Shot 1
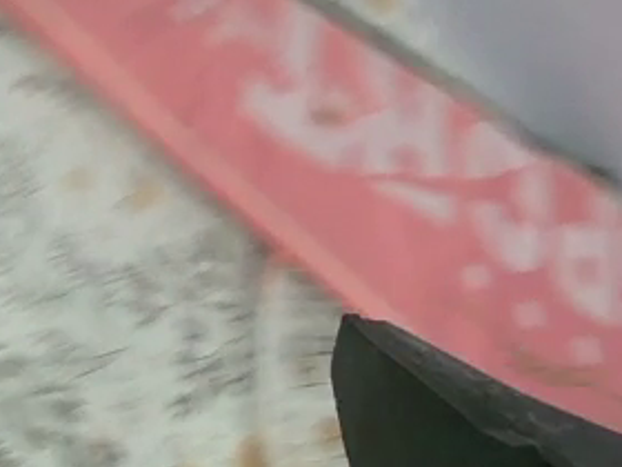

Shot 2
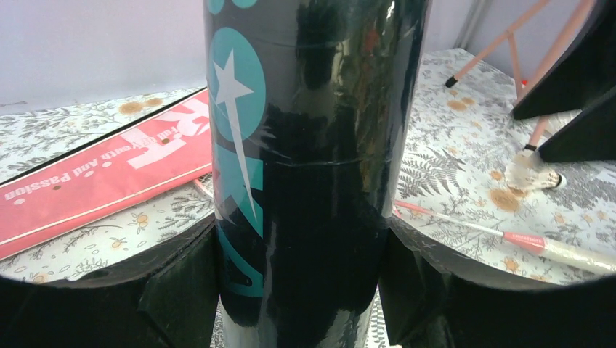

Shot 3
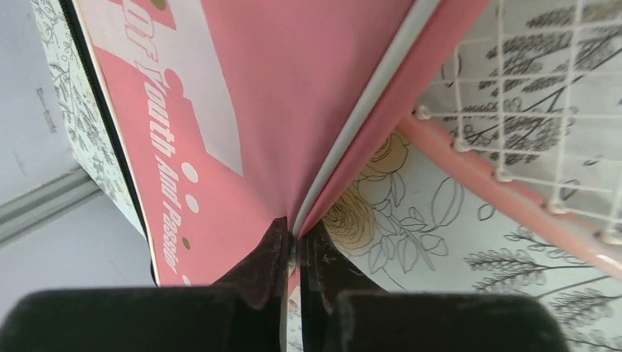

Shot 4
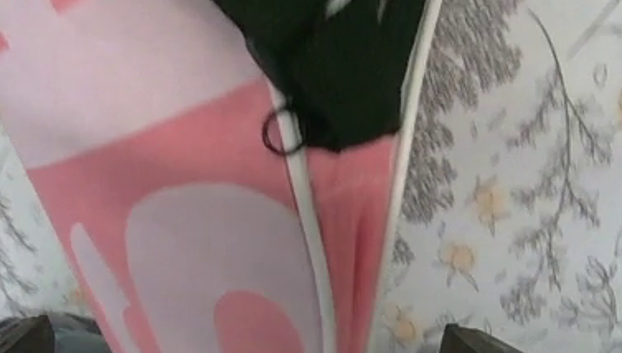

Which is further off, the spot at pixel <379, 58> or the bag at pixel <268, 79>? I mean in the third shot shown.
the bag at pixel <268, 79>
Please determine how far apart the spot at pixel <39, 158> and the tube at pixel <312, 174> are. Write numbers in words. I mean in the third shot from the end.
fifty-five centimetres
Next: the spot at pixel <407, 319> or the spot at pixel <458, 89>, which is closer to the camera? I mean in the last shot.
the spot at pixel <458, 89>
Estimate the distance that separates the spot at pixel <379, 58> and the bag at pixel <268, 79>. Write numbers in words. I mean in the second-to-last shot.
four centimetres
